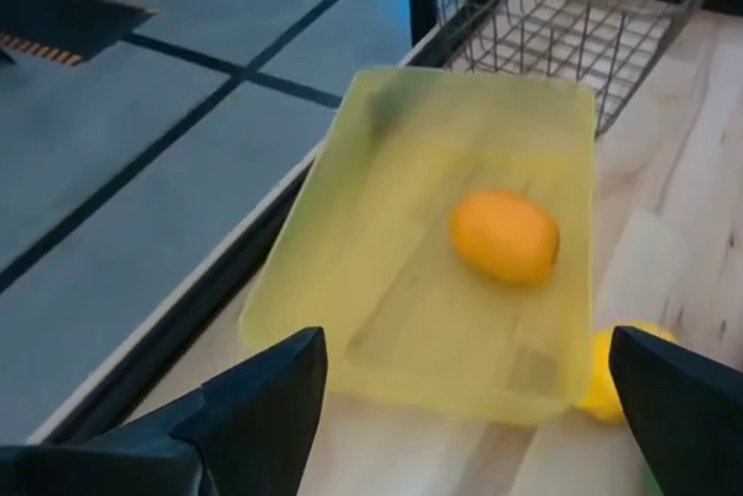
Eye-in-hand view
Q: Reading the camera's view from left to right, is the gripper reached before the yellow lemon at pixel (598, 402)?
A: yes
Q: Which direction, right or left, would the yellow lemon travel in this view if relocated farther from the gripper on the same side?
A: right
